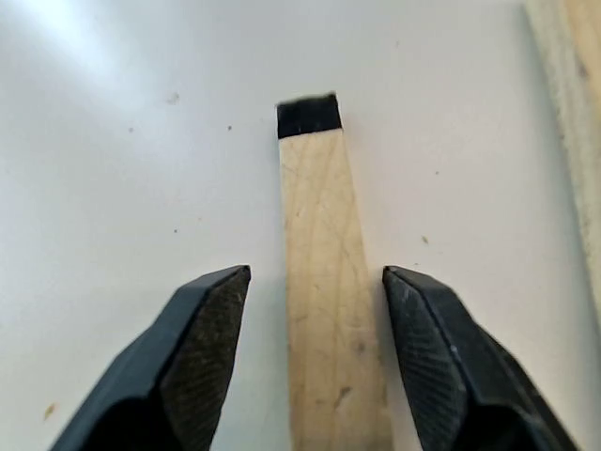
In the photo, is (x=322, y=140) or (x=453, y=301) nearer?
(x=453, y=301)

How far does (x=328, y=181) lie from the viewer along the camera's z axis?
104 millimetres

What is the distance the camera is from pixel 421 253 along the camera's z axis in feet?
0.355

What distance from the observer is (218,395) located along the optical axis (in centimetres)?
7.7

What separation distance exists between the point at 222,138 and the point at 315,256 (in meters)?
0.085

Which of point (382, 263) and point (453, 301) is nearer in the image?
point (453, 301)

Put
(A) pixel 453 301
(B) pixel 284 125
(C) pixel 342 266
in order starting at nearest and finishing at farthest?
(A) pixel 453 301, (C) pixel 342 266, (B) pixel 284 125

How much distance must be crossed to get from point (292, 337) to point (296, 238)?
3.3 centimetres

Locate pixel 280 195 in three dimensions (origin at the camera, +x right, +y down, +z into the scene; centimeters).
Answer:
(-1.3, -2.2, 12.4)

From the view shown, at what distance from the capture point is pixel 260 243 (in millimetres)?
118

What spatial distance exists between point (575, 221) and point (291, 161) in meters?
0.104

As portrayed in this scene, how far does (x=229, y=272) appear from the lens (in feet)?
0.287

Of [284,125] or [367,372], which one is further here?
[284,125]

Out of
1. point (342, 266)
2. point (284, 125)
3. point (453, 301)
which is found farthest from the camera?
point (284, 125)

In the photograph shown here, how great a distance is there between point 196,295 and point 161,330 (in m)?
0.012

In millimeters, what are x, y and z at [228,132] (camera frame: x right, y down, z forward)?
(-40, -57, 141)

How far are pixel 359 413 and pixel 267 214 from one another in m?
0.080

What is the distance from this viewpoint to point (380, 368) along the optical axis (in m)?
0.082

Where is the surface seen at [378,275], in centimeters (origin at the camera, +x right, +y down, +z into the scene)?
(2.7, 1.1, 11.0)

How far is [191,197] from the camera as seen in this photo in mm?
131

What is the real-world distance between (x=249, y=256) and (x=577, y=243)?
0.119 meters

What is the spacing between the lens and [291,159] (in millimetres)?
111

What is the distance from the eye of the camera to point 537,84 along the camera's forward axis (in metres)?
0.122
